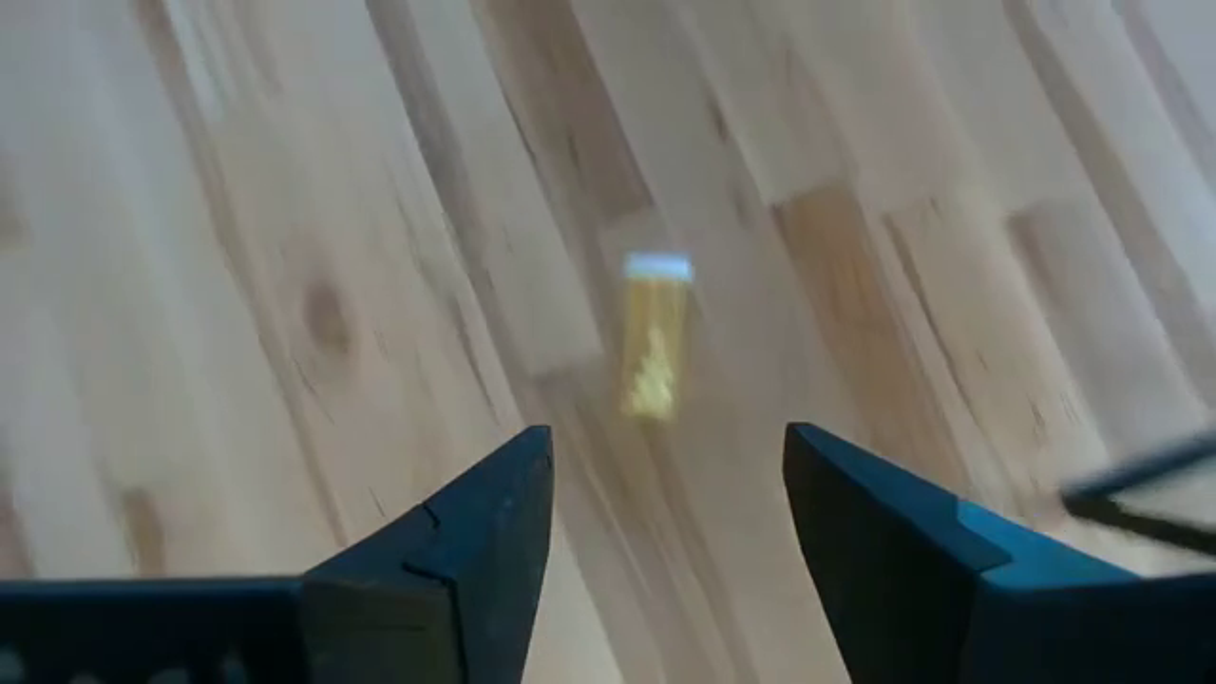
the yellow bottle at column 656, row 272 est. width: 1 in
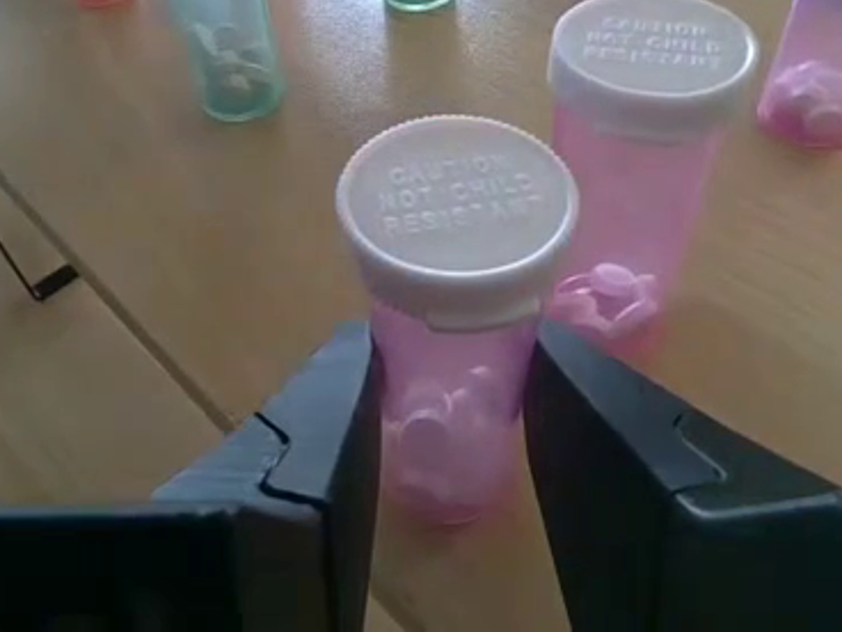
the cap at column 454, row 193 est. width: 1 in
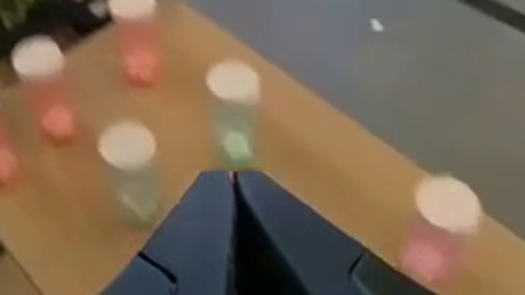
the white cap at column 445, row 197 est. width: 1 in
